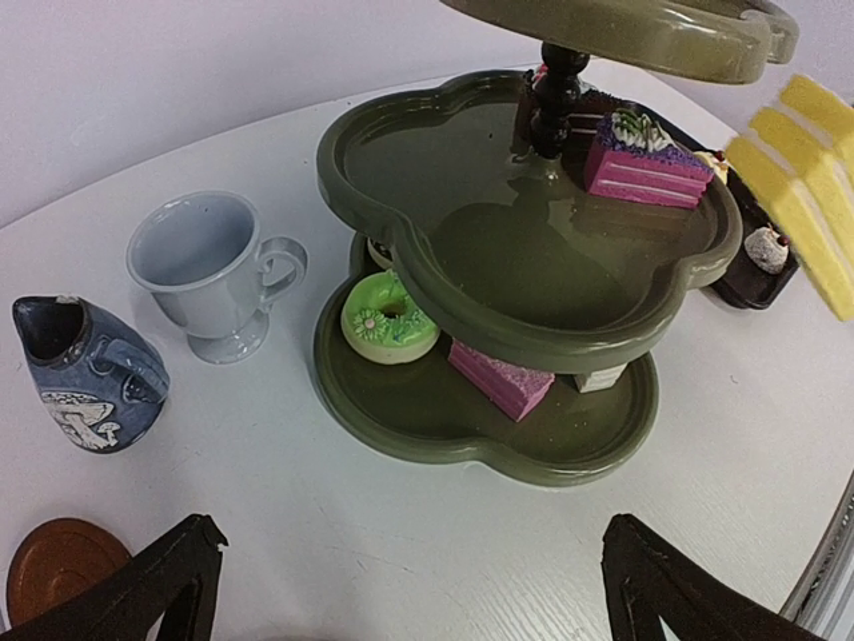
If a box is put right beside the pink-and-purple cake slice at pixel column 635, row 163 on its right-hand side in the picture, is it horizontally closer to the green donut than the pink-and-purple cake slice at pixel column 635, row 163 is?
No.
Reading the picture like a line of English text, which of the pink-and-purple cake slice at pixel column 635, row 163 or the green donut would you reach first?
The green donut.
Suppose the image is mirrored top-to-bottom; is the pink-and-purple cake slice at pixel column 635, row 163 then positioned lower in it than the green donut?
Yes.
